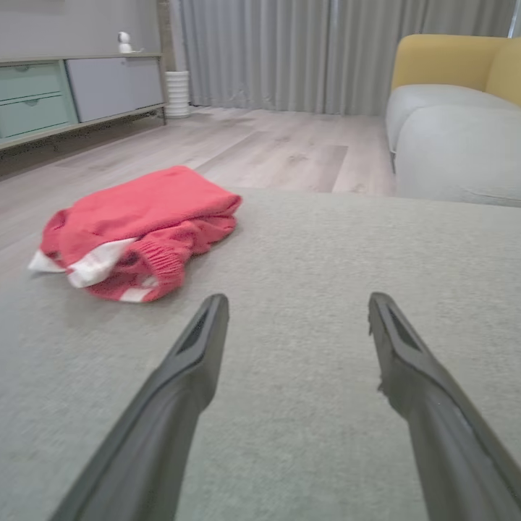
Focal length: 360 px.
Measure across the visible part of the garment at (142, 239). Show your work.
Real size: about 16.8 cm
Endpoints: (52, 271), (238, 206)
Size in pixels = sqrt((238 - 52)^2 + (271 - 206)^2) = 197 px
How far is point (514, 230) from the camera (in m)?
0.342
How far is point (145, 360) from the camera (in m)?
0.207
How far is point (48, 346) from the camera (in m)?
0.218
